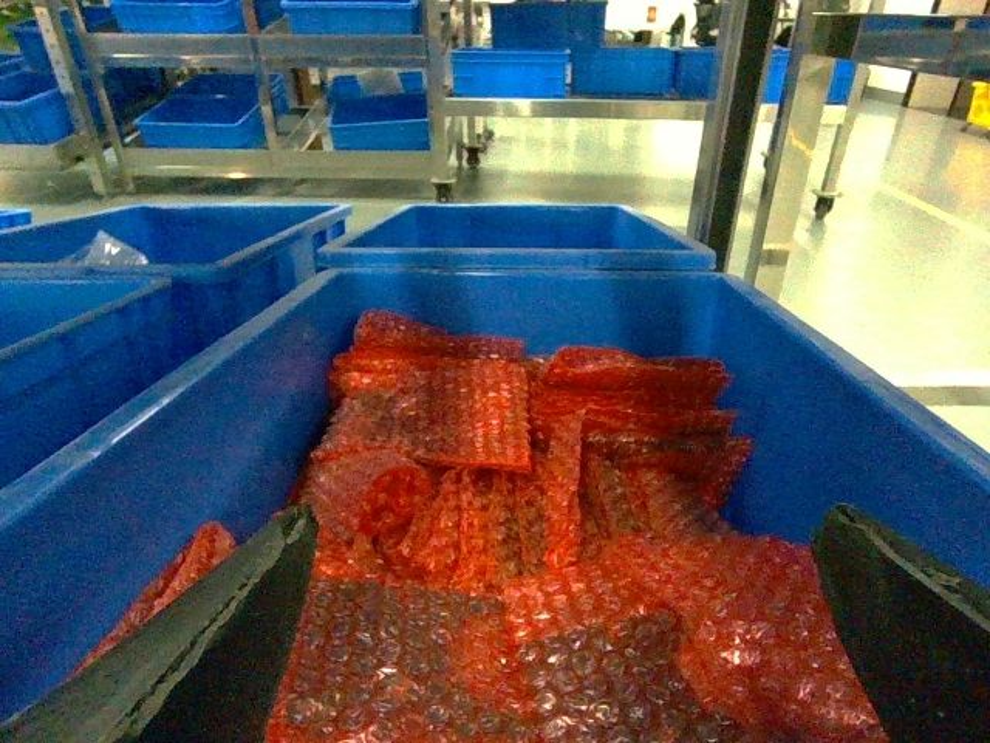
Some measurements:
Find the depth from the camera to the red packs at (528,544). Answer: About 31.7 centimetres
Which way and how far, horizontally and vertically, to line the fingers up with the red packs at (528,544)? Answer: Left 0.0 centimetres, then down 15.9 centimetres
